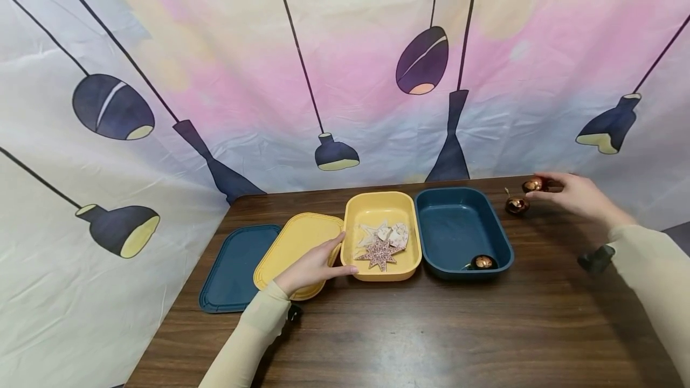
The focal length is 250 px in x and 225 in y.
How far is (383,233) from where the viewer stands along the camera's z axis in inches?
23.97

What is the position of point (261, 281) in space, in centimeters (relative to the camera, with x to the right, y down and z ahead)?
(-19.9, 21.3, 55.3)

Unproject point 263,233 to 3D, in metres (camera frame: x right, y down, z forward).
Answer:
(-0.237, 0.116, 0.668)

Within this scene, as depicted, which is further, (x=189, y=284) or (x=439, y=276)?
(x=189, y=284)

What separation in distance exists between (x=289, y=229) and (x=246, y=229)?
129mm

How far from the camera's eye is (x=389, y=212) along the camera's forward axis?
650 millimetres

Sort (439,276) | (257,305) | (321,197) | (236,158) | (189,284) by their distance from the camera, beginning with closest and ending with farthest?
1. (257,305)
2. (439,276)
3. (189,284)
4. (236,158)
5. (321,197)

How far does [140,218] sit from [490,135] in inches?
30.96

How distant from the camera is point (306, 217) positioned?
68.4 cm

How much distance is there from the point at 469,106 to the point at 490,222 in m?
0.286

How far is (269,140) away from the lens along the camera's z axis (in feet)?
2.101

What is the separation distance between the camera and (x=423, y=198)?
0.650 m

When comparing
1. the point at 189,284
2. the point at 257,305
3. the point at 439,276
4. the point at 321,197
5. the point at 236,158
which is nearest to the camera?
the point at 257,305

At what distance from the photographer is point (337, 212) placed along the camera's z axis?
703 mm

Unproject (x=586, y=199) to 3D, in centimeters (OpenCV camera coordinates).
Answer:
(40.6, 1.3, 44.2)

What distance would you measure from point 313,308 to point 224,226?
38.7 cm

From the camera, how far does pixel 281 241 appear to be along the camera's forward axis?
0.632 m

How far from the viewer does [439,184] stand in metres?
0.735

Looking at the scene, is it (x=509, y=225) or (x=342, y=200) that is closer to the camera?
(x=509, y=225)

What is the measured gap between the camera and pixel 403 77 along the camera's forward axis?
484 mm

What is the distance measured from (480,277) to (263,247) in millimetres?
492

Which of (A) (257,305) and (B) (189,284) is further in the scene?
(B) (189,284)

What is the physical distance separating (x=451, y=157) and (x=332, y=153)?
308 millimetres
